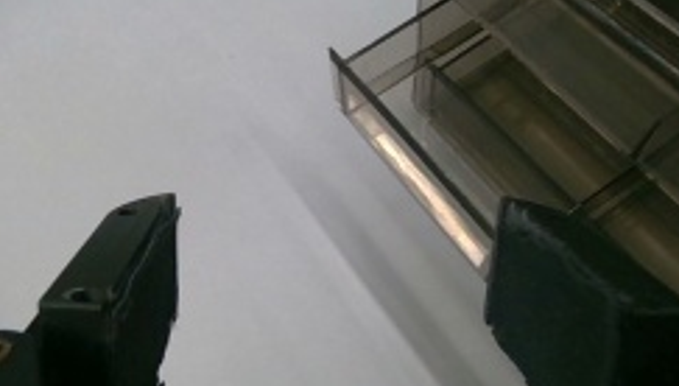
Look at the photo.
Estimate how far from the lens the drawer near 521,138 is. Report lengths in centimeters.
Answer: 20.2cm
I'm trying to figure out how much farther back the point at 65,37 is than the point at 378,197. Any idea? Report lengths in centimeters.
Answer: 5.2cm
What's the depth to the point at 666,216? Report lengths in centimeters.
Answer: 16.8cm
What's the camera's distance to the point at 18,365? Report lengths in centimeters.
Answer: 6.2cm
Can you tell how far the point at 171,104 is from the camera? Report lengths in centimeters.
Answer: 26.6cm
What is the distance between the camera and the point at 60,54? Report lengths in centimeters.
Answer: 28.6cm
